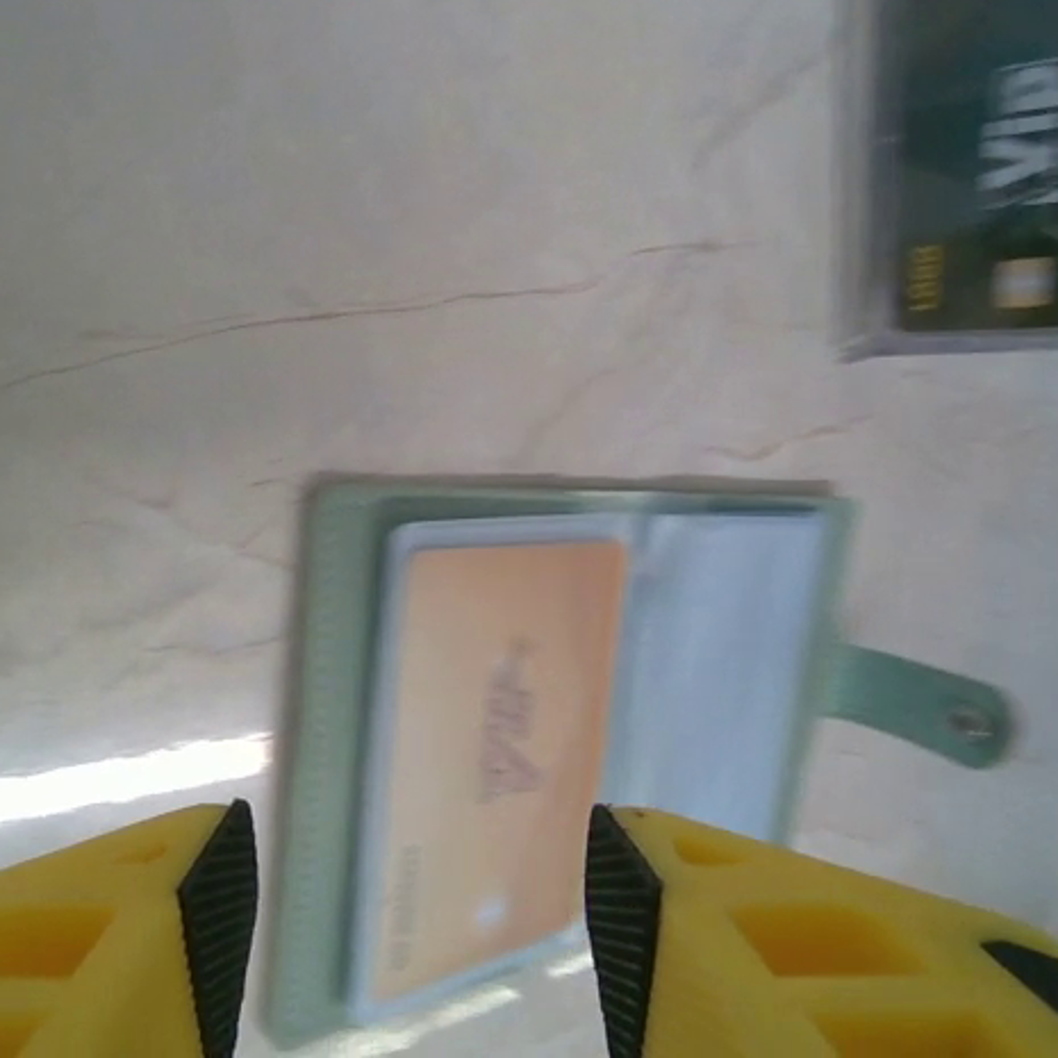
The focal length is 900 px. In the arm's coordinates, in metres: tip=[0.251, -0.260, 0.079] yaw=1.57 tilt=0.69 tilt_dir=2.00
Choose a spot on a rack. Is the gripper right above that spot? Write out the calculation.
Rack: pixel (995, 335)
Where the gripper would land: (186, 681)
Error right in the image ≈ 0.190 m
Error up in the image ≈ 0.054 m
Image right, in the arm's axes = (cos(yaw), sin(yaw)) = (cos(1.57), sin(1.57)) = (0.001, 1.000)
Image up, in the arm's axes = (-sin(yaw), cos(yaw)) = (-1.000, 0.001)
Move = error right · image right + error up · image up = 0.190 · (0.001, 1.000) + 0.054 · (-1.000, 0.001) = (-0.054, 0.190) m
Target = tip + move = (0.251, -0.260) + (-0.054, 0.190) = (0.197, -0.070) m
Length of the move = √((-0.054)² + 0.190²) = 0.198 m
Lined up (within 0.02 m)? 0.198 ≥ 0.02, so no
